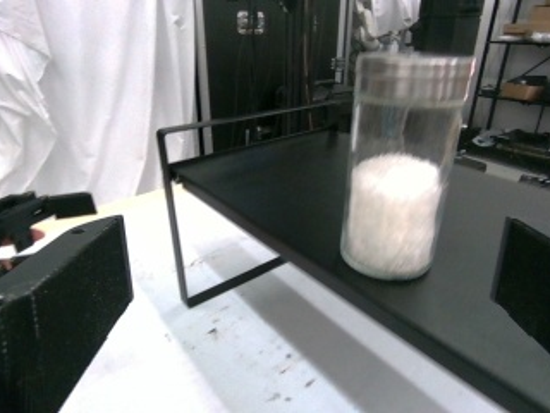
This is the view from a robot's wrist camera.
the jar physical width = 4.3 centimeters
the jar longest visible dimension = 10.0 centimeters
